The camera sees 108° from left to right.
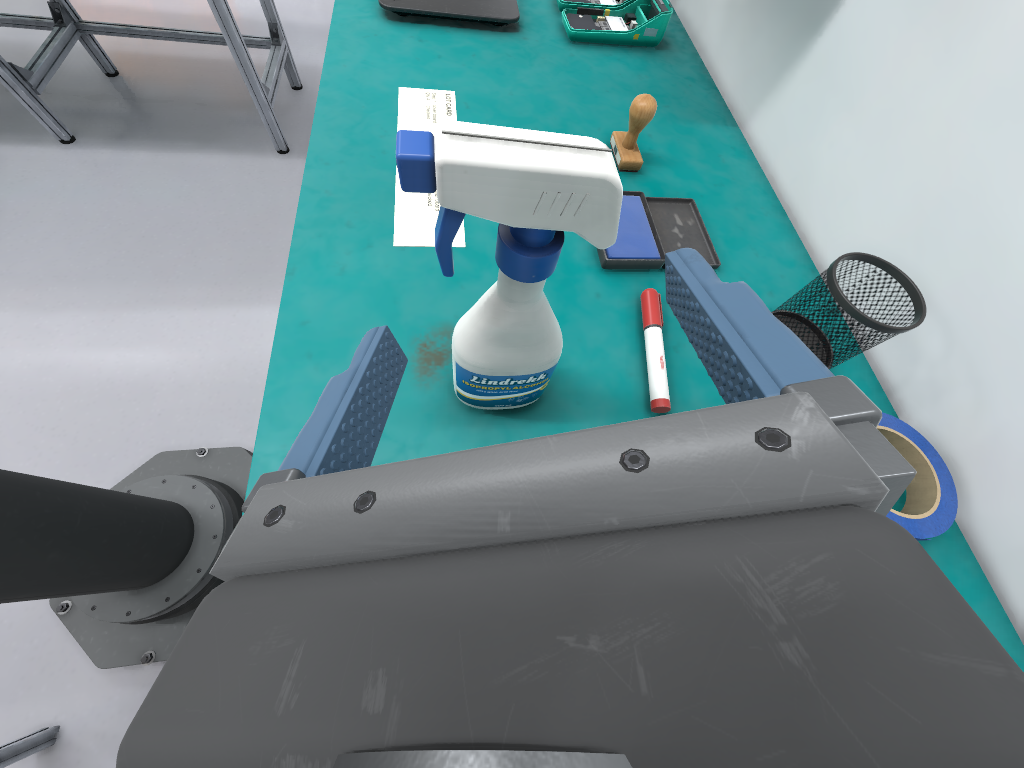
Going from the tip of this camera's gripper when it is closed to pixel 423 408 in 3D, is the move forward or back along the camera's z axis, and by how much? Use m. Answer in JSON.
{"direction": "forward", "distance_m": 0.176}

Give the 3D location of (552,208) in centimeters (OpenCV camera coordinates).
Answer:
(1.7, -7.3, 15.6)

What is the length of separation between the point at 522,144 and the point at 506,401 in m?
0.20

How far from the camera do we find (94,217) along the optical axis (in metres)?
1.25

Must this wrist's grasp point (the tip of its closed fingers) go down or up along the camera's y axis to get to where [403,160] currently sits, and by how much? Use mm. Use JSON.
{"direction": "up", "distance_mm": 52}

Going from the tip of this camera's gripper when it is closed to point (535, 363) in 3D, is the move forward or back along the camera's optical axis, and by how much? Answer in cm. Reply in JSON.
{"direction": "forward", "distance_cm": 10.9}

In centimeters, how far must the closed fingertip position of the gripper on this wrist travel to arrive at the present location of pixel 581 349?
23.1

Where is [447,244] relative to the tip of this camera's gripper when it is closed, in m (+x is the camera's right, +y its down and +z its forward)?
(-0.034, -0.036, 0.024)

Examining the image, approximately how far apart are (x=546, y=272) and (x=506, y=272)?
20mm

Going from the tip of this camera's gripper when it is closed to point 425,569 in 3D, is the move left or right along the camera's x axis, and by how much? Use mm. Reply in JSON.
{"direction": "left", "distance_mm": 17}

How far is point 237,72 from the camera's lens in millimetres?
1648

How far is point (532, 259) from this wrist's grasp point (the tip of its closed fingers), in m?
0.04

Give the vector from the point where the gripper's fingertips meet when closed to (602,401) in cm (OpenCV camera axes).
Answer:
(8.1, 4.5, 20.0)

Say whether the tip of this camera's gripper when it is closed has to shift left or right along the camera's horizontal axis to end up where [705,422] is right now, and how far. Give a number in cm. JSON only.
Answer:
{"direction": "right", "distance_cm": 2.9}

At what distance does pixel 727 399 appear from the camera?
10.0 cm

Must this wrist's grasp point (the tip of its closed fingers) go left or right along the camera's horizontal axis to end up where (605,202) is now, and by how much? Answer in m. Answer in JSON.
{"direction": "right", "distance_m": 0.035}

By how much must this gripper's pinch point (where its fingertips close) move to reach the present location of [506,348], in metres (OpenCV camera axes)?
(-0.008, 0.006, 0.094)

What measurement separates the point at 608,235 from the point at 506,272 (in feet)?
0.17

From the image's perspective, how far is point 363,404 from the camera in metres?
0.13

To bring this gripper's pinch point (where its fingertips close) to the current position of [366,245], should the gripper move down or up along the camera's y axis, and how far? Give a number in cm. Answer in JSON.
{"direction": "up", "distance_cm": 11.7}
